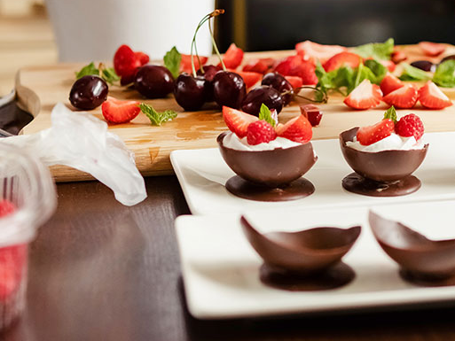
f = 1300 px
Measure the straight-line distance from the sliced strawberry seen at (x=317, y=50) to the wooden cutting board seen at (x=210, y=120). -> about 17.6 centimetres
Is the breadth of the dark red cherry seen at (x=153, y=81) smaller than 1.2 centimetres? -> no
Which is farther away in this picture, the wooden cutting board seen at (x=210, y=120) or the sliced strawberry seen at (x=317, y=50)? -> the sliced strawberry
